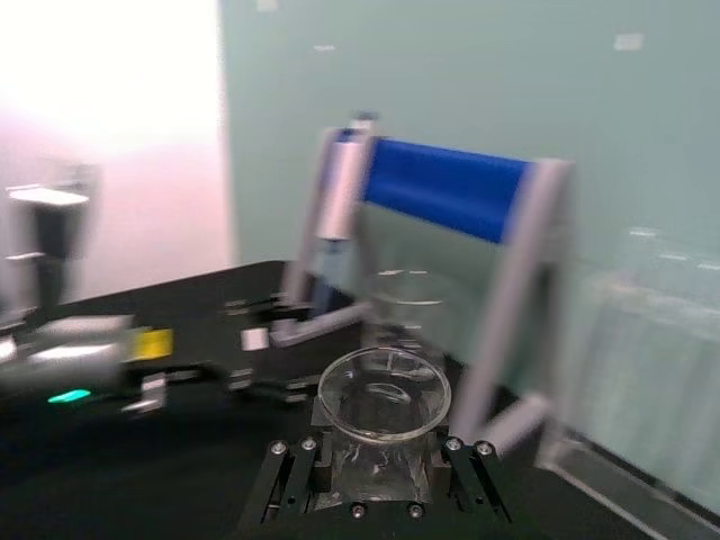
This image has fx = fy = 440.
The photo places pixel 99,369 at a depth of 0.30 m.
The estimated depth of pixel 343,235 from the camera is 0.48 m.
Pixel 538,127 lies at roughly 0.43 m from the camera.
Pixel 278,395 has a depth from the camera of 0.33 m.
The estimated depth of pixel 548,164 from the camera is 0.33 m.
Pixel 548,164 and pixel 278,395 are 0.26 m apart.
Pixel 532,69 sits 0.42 m from the camera.
